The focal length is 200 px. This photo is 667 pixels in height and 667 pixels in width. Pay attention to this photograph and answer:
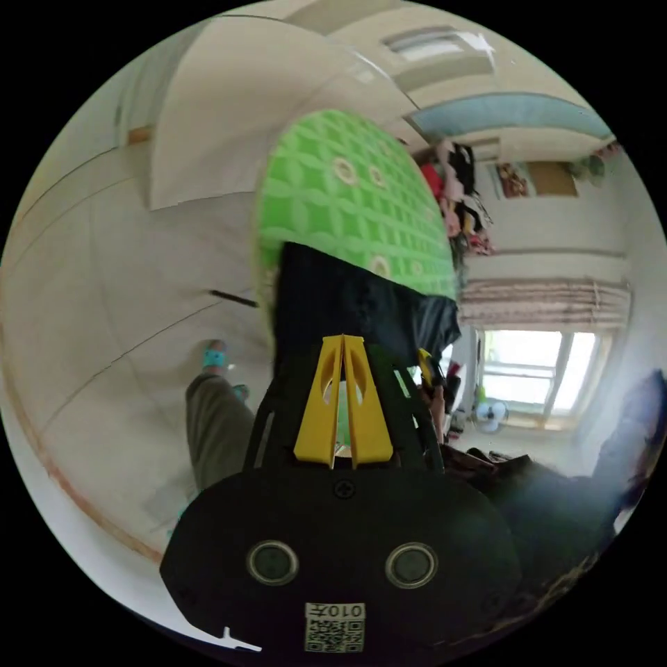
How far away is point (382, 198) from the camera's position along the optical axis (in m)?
0.408

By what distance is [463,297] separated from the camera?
6.805ft

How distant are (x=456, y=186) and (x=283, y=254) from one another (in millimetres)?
1462

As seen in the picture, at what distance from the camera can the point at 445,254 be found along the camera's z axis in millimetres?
880

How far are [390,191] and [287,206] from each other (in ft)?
1.269

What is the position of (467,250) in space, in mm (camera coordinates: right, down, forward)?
(1623, -1099, 1918)

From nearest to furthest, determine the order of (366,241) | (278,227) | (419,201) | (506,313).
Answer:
(278,227), (366,241), (419,201), (506,313)

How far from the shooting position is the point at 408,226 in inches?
20.63

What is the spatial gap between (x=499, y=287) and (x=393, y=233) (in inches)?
87.52

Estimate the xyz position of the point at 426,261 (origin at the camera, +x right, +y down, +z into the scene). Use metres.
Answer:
(0.332, -0.287, 0.635)

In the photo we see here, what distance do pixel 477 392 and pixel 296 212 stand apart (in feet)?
11.939

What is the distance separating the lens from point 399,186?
489 millimetres

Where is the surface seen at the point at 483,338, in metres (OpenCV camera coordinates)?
(2.290, -0.026, 2.519)

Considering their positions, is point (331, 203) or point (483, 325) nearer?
point (331, 203)

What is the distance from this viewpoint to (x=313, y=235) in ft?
0.862

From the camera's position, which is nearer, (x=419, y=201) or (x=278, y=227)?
(x=278, y=227)

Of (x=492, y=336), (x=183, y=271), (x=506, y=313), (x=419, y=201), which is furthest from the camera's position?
(x=492, y=336)

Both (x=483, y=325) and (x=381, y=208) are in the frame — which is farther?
(x=483, y=325)

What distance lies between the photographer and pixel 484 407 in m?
2.381

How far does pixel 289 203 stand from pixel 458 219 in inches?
82.19

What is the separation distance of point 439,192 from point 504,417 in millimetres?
3022

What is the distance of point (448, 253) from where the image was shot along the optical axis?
3.062 feet

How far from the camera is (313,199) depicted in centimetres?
25.7
